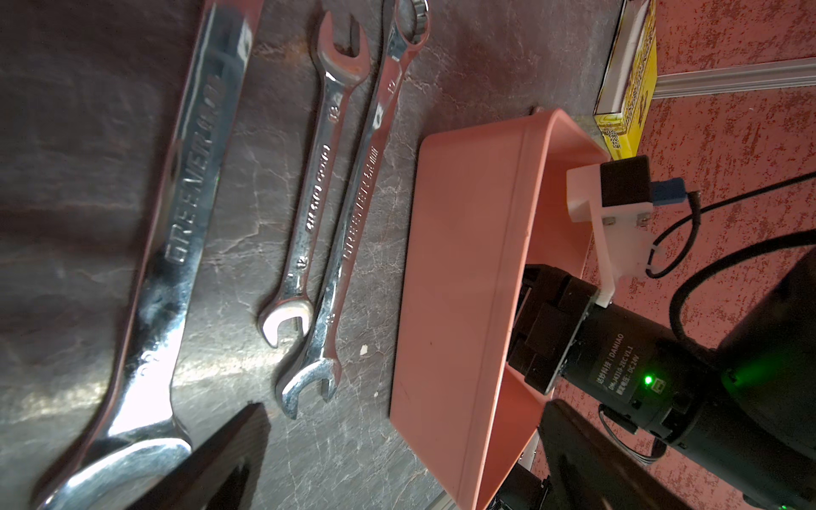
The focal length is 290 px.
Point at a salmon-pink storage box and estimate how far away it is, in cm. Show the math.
Location: (491, 222)
Opposite edges: (440, 483), (522, 118)
Size in the image = sqrt((522 - 440)^2 + (483 - 118)^2) = 374 px
Actual size ≈ 21.4 cm
Depth = focal length * actual size / size in the image = 290 * 21.4 / 374 = 16.6 cm
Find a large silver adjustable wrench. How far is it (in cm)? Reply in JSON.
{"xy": [134, 445], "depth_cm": 11.1}
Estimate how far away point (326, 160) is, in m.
0.141
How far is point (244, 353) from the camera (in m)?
0.138
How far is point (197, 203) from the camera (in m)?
0.108
